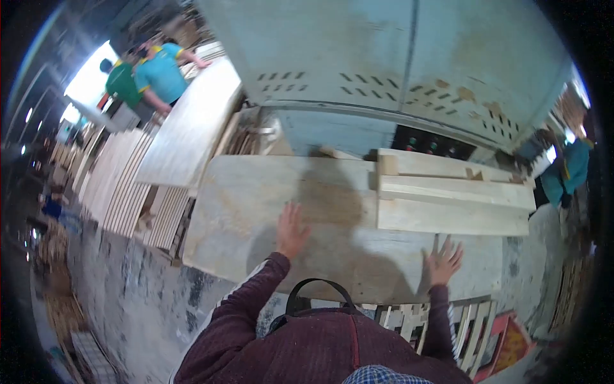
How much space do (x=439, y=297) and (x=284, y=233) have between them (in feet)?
1.571

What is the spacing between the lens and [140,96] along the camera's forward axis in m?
2.080

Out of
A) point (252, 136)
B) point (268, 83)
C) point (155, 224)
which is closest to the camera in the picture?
point (268, 83)

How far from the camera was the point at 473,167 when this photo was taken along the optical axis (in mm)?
578

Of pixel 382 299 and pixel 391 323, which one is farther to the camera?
pixel 391 323

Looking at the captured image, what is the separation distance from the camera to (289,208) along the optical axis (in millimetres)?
581

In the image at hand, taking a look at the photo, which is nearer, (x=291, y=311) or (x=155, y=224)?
(x=291, y=311)

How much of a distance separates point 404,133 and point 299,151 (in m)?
0.531

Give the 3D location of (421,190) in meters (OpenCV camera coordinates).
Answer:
(0.332, -0.009, 0.469)

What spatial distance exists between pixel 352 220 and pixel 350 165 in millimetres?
206

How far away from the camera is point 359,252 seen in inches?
22.18

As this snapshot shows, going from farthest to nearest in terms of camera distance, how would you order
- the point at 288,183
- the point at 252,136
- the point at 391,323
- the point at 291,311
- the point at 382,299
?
1. the point at 252,136
2. the point at 391,323
3. the point at 288,183
4. the point at 382,299
5. the point at 291,311

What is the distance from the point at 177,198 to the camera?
143.4cm

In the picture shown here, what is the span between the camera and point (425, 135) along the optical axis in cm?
62.4

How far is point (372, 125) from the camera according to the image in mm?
669

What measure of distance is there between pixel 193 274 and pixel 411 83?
76.16 inches

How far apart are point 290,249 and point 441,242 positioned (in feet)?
1.601

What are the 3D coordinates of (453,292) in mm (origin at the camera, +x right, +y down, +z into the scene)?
(524, 336, 458)

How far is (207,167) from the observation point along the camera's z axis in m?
0.774

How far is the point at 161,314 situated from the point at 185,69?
3.581m

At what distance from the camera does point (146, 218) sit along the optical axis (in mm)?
1192

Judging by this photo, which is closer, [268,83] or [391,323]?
[268,83]

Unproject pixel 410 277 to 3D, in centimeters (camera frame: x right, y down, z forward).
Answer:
(33.9, 25.8, 50.0)
